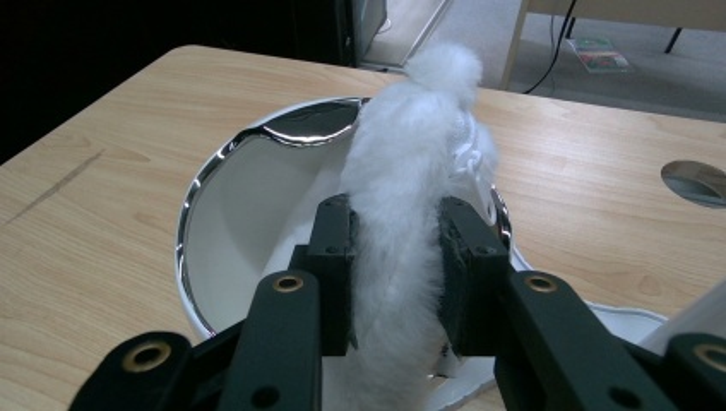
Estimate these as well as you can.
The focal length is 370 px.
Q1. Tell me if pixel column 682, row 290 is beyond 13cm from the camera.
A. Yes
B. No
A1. A.

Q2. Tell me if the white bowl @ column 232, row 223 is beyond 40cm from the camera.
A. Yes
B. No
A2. B.

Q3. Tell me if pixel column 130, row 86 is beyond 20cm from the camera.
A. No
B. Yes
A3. B.

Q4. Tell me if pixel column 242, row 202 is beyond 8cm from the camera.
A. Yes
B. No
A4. A.

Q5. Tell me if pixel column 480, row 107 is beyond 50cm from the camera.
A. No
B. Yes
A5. A.

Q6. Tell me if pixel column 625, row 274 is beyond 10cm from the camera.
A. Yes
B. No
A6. A.

